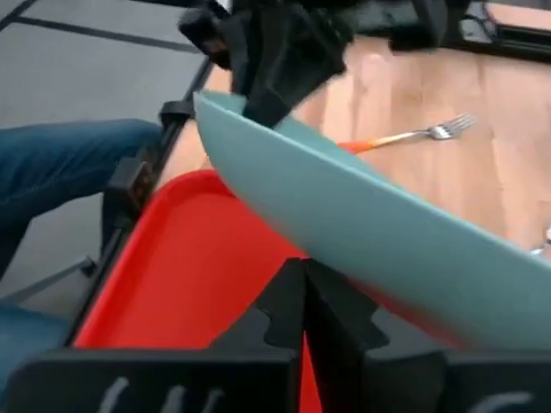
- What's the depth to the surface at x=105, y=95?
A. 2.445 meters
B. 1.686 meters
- B. 1.686 meters
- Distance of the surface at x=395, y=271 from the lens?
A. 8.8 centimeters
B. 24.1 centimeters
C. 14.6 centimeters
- A. 8.8 centimeters
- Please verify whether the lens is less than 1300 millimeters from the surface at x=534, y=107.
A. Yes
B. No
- A. Yes
